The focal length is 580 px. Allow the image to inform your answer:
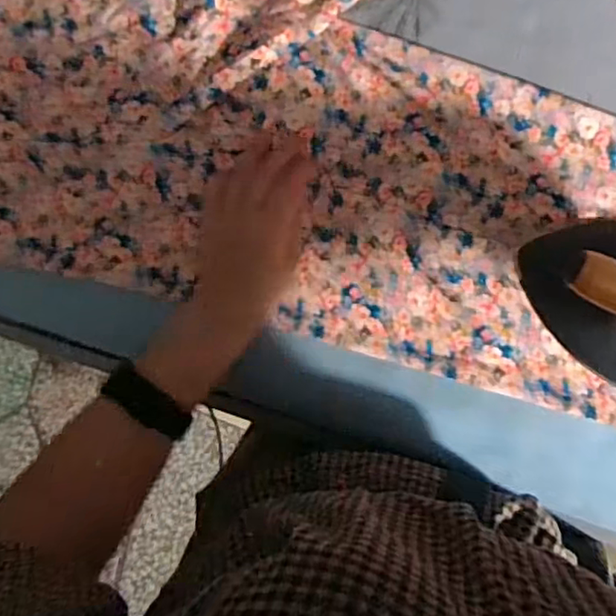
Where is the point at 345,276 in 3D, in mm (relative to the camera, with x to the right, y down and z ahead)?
(34, -31, 502)

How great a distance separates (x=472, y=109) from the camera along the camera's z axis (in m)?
0.456

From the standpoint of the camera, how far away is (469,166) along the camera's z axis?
0.463 m

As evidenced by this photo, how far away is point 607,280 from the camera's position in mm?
368

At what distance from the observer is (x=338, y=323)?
0.506 m

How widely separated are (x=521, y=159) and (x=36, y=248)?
0.427 meters

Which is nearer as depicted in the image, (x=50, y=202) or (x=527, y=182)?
(x=527, y=182)

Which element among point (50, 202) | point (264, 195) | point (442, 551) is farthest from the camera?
point (50, 202)

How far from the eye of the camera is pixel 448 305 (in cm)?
49.0

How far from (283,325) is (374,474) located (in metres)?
0.136

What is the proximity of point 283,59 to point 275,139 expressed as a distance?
0.069 metres

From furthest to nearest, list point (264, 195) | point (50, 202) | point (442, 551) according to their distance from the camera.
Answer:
point (50, 202) → point (264, 195) → point (442, 551)

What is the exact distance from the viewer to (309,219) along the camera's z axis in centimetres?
49.5

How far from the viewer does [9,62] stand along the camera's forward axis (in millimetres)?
487

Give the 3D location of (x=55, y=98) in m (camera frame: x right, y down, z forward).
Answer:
(-0.223, -0.188, 0.499)

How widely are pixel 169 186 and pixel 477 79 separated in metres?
0.281

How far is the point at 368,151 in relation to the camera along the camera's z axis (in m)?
0.466

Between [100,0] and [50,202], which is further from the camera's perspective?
[50,202]

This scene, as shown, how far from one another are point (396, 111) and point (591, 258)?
0.199 metres

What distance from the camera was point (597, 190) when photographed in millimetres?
450

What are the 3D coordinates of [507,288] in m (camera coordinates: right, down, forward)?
(0.168, -0.020, 0.480)

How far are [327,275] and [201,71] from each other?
0.206 meters
